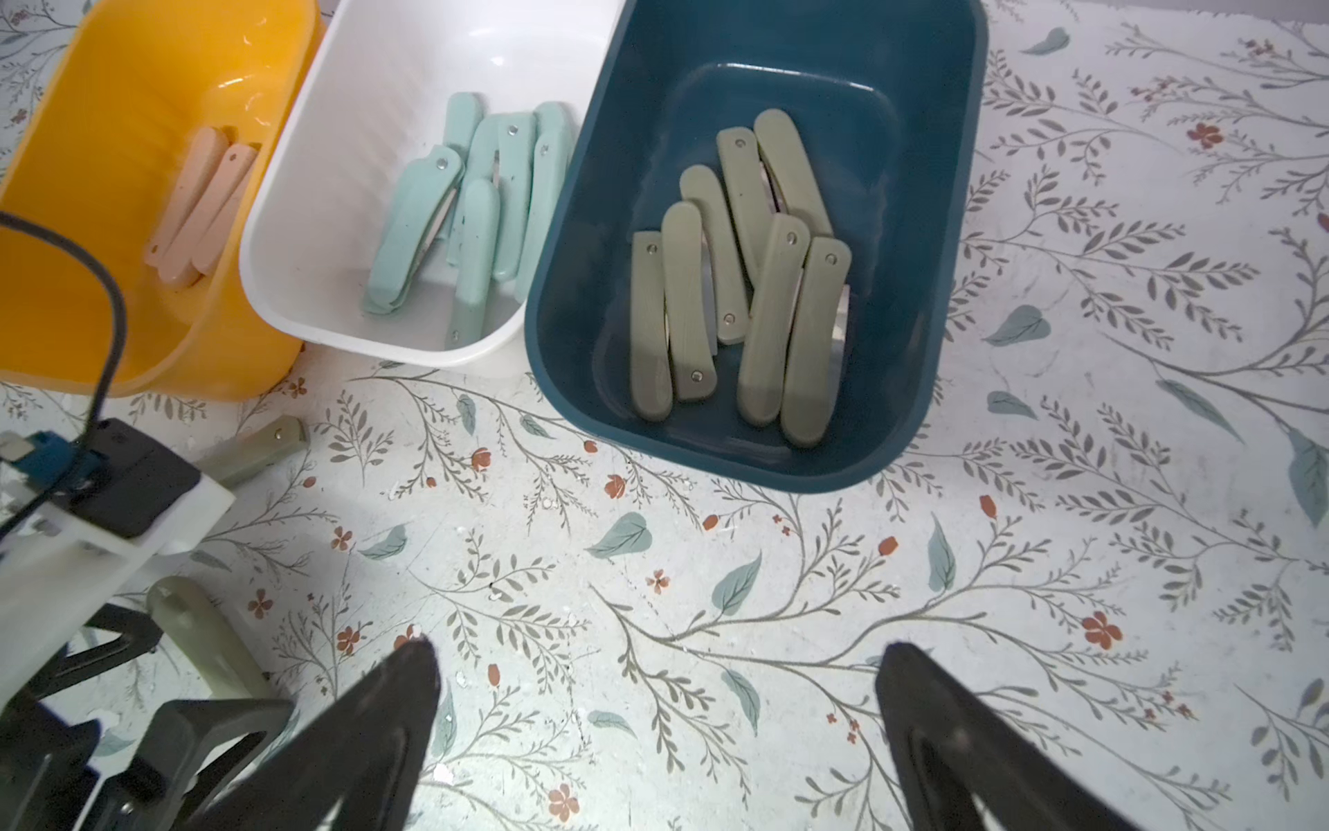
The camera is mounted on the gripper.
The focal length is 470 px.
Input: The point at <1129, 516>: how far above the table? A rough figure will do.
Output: about 0 centimeters
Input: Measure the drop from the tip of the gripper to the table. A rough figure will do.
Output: about 14 centimeters
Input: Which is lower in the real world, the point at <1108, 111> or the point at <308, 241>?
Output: the point at <1108, 111>
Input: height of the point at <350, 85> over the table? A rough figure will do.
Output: about 5 centimeters
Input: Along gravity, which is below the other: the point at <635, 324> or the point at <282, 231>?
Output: the point at <635, 324>
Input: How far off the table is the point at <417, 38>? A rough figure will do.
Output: about 3 centimeters
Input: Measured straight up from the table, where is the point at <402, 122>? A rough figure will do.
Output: about 2 centimeters
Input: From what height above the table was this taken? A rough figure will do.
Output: about 25 centimeters
